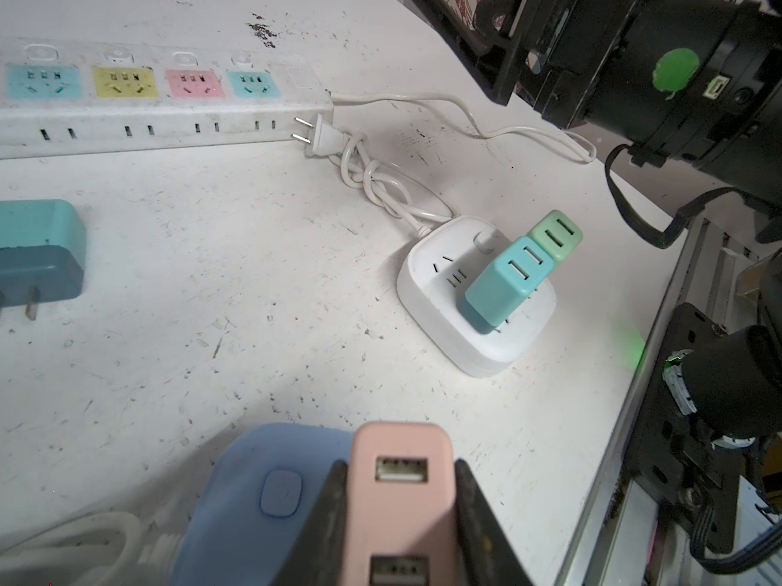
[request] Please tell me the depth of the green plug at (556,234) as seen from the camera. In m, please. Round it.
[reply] 0.21 meters
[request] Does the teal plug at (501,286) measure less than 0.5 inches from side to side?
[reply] no
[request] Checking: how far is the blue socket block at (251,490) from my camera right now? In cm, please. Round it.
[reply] 13 centimeters
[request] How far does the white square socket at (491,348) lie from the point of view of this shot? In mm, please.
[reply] 207 millimeters
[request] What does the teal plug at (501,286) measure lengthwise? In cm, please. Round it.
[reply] 6 centimeters
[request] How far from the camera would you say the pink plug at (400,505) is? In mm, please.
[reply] 77 millimeters
